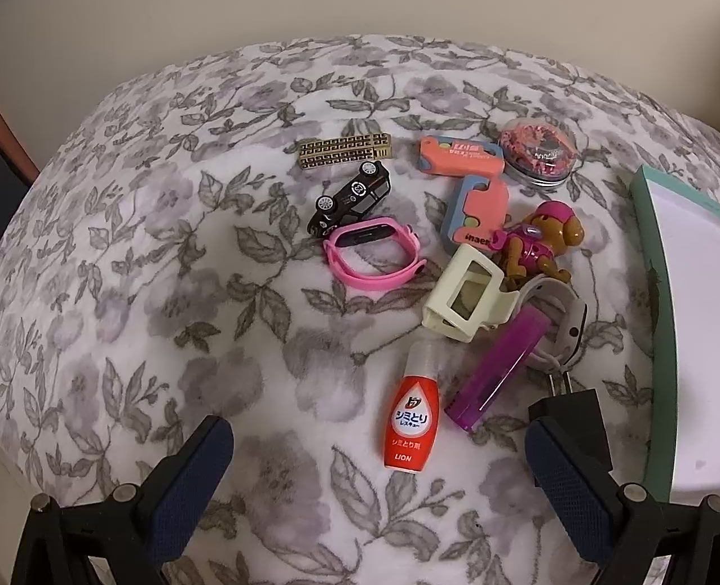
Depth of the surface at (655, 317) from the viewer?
19.0cm.
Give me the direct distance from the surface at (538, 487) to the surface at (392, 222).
19.7cm.
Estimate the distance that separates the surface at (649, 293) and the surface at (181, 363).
36.3cm.
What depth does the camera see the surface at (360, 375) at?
20.8cm.
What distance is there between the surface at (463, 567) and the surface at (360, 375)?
13.6cm.
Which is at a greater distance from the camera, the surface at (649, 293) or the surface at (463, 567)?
The surface at (649, 293).
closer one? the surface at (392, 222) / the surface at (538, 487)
The surface at (538, 487).
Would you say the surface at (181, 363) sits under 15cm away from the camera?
Nope.
